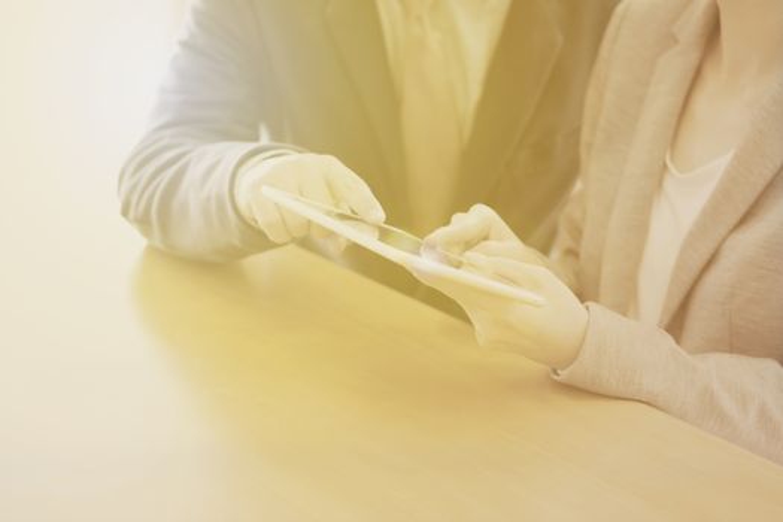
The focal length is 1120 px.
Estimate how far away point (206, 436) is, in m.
0.806
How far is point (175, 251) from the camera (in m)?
1.004
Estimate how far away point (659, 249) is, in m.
1.065
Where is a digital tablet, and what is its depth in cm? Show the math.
Location: (392, 243)
Edge pixels: (261, 190), (542, 303)
Span in the image = sqrt((542 - 261)**2 + (303 - 190)**2) = 303 px
Physical span ~ 22.0 cm
Distance = focal length * physical span / span in the image = 1120 * 22.0 / 303 = 81.3 cm
